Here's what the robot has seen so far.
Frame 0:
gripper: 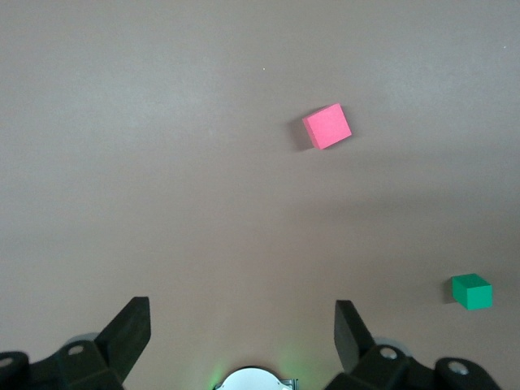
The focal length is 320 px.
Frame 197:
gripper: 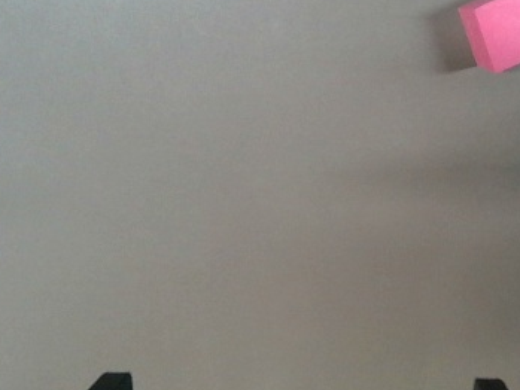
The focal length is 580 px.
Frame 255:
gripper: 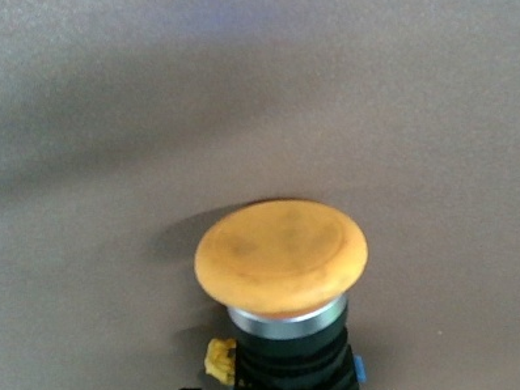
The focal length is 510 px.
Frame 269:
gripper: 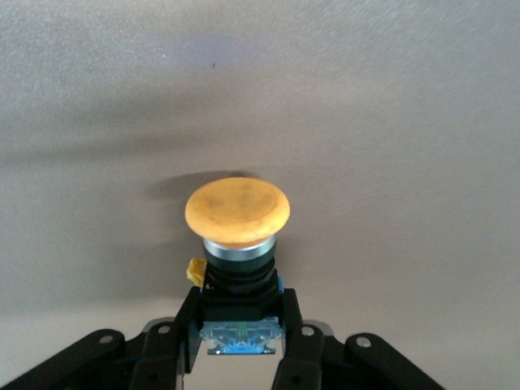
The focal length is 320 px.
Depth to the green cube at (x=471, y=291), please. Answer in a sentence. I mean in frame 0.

It's about 24.3 in away.

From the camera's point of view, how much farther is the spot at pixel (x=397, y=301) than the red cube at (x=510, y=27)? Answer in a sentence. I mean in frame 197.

That's about 6.3 in.

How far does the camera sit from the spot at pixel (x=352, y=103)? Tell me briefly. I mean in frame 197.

Roughly 22.0 in.

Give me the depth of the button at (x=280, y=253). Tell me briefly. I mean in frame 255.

Around 4.3 in.

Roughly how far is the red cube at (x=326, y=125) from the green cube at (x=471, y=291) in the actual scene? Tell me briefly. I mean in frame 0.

About 17.3 in, straight-line.

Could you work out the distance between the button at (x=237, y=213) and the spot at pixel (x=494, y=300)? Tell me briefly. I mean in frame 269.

roughly 7.4 in

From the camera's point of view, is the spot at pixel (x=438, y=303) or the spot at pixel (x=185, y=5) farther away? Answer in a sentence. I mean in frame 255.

The spot at pixel (x=438, y=303) is further away.

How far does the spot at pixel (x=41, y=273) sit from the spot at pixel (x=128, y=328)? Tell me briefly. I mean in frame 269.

Around 2.3 in.

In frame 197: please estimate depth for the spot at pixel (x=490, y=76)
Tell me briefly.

21.1 in or so.

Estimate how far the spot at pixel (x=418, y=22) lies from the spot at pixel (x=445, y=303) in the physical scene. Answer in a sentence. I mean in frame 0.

The distance is about 22.4 in.

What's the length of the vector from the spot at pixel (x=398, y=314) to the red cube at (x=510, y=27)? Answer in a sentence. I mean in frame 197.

It comes to 12.9 in.

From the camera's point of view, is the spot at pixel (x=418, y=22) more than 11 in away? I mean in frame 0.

yes

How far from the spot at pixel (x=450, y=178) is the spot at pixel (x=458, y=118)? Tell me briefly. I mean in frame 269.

Somewhere around 1.2 in.

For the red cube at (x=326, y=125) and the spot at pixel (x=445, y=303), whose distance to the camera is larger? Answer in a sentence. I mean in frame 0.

It would be the spot at pixel (x=445, y=303).

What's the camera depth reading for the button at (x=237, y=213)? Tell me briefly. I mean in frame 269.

Close to 4.3 in.

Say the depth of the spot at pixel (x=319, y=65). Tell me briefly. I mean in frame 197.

About 21.7 in from the camera.

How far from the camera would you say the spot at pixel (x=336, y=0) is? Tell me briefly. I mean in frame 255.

4.3 in from the camera.

